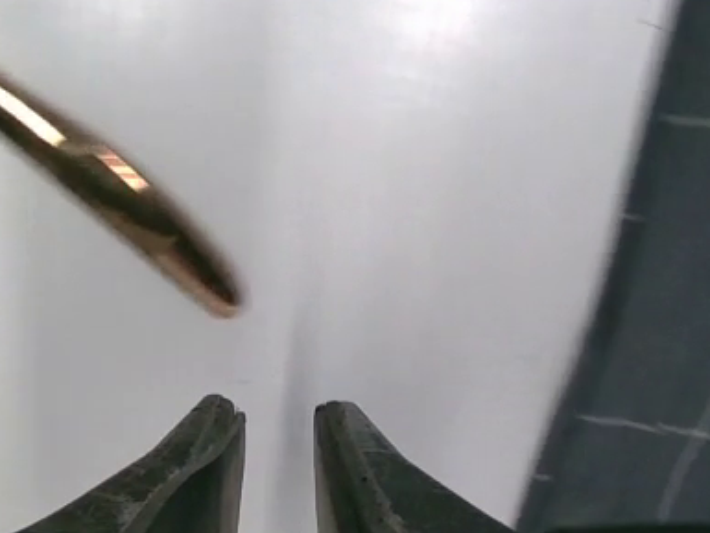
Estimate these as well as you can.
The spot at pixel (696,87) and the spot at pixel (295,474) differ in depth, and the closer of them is the spot at pixel (696,87).
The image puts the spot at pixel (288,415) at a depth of 219 mm.
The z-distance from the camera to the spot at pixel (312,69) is 189 mm.
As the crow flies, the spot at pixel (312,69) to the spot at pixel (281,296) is 62 mm.
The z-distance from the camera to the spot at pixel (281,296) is 207 mm.
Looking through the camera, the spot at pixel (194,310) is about 207 mm away.
